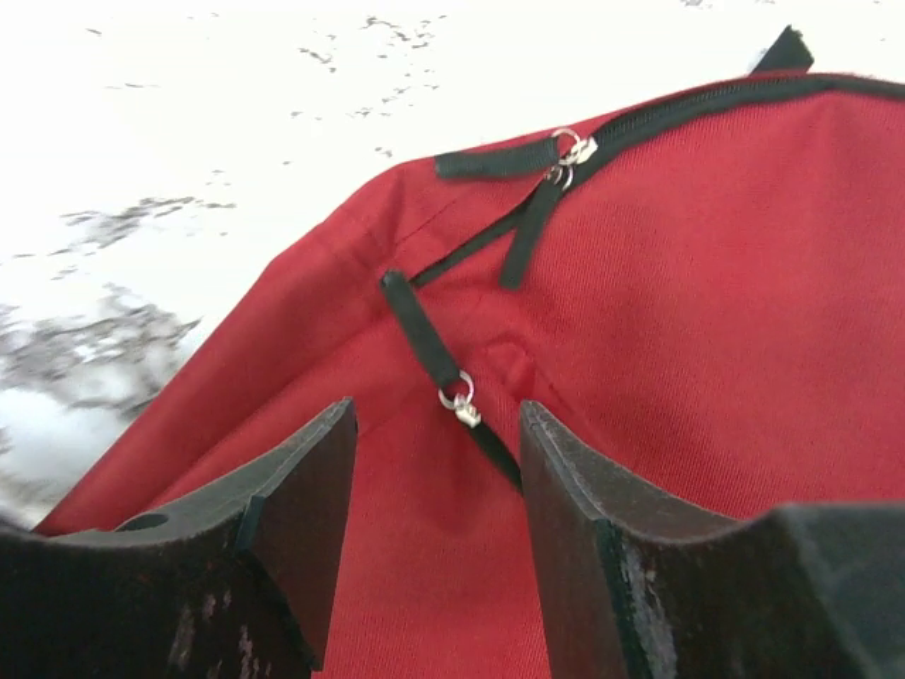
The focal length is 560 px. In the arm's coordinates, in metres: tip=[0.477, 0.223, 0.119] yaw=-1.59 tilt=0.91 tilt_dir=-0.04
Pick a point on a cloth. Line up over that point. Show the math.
Cloth: pixel (707, 311)
Spot straight below the gripper: (439, 404)
Offset right in the image ≈ 0.096 m
Offset up in the image ≈ 0.031 m
Image right, in the arm's axes = (cos(yaw), sin(yaw)) = (cos(-1.59), sin(-1.59)) = (-0.019, -1.000)
Image up, in the arm's axes = (-sin(yaw), cos(yaw)) = (1.000, -0.019)
Move = offset right · image right + offset up · image up = 0.096 · (-0.019, -1.000) + 0.031 · (1.000, -0.019) = (0.029, -0.097) m
New position = tip + move = (0.477, 0.223) + (0.029, -0.097) = (0.506, 0.126) m
Length of the move = √(0.029² + (-0.097)²) = 0.101 m
Already lined up (within 0.02 m)? 0.101 ≥ 0.02, so no
